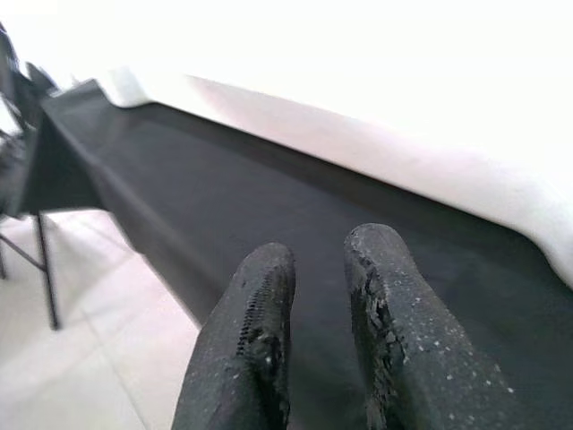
I'd like the distance from the camera to the point at (72, 416). I need it in centimeters.
80.6 cm.

Which is the more faraway one, the point at (243, 287) or the point at (90, 370)?
The point at (90, 370).

How far away does the point at (359, 356) sit from the point where this was shot? I need it in centimeters.
7.8 cm.

How much distance lies between the point at (418, 318) and the point at (243, 287), point to point? I need it in centimeters.
3.3 cm.

Check whether the point at (418, 318) lies at a greater depth than the point at (76, 374). Reply YES or NO.
NO.

Work out how far the point at (286, 256) is from the camera's viewpoint. I need it in centimeters.
8.8 cm.

